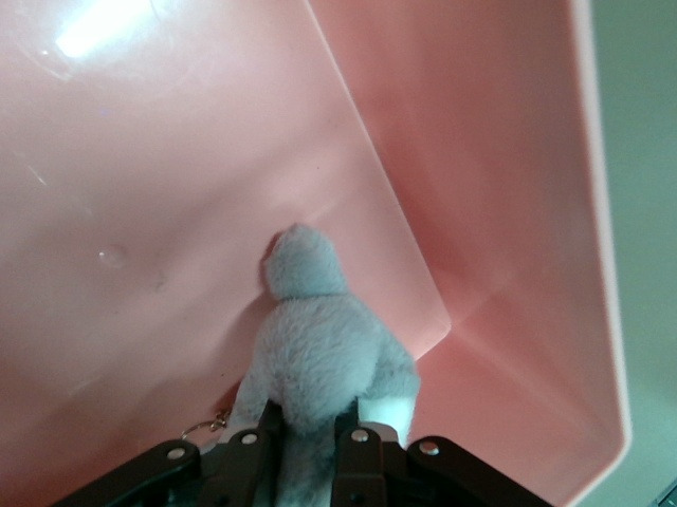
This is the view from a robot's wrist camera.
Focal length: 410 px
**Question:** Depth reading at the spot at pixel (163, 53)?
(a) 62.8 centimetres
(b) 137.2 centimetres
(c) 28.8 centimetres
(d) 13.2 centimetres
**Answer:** d

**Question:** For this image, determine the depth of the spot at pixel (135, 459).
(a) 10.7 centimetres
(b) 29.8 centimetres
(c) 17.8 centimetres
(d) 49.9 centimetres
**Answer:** a

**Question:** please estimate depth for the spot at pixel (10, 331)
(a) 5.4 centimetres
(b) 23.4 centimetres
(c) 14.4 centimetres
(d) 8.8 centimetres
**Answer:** c

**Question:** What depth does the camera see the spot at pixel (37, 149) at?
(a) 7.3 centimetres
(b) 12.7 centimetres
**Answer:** b

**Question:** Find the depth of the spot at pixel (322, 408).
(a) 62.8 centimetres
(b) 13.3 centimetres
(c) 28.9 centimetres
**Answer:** b

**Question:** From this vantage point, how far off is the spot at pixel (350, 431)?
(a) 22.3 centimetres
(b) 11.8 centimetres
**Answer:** b

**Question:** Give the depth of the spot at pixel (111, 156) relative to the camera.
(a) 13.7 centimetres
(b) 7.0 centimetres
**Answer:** a

